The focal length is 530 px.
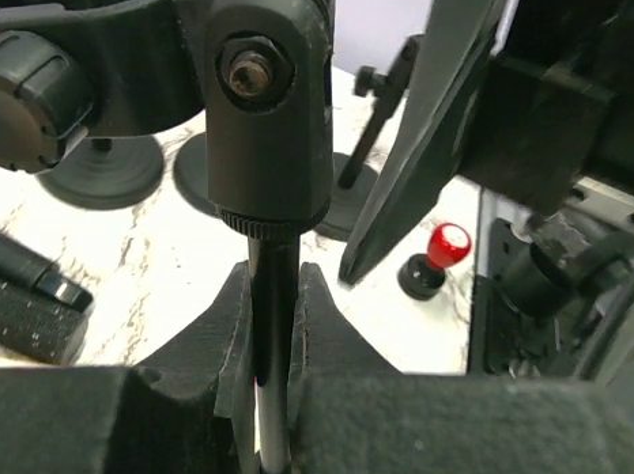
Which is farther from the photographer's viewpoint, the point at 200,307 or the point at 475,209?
the point at 475,209

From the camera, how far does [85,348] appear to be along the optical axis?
1.241 ft

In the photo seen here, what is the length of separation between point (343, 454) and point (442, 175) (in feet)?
0.50

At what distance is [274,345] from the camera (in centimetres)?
11.8

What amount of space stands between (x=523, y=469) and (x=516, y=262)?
512mm

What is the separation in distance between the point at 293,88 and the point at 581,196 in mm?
151

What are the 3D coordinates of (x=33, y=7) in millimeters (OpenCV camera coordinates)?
(-44, -36, 79)

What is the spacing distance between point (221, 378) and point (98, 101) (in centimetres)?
4.6

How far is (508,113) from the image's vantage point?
0.587ft

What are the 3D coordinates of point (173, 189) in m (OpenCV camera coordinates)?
(-0.133, -0.044, 0.491)

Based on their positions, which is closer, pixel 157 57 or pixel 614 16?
pixel 157 57

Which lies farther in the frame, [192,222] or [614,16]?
[192,222]

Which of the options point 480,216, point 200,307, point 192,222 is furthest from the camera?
point 480,216

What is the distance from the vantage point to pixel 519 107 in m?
0.18

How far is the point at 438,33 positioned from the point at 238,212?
9.8 cm

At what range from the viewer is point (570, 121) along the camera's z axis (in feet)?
0.55

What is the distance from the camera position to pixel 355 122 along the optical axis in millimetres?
644

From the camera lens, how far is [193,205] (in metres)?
0.48

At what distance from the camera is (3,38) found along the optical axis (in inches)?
2.87

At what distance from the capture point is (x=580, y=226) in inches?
16.96

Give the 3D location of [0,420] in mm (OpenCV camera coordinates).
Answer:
(-19, 11, 32)

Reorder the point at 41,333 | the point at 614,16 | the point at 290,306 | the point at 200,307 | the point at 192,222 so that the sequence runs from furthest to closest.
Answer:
the point at 192,222, the point at 200,307, the point at 41,333, the point at 614,16, the point at 290,306
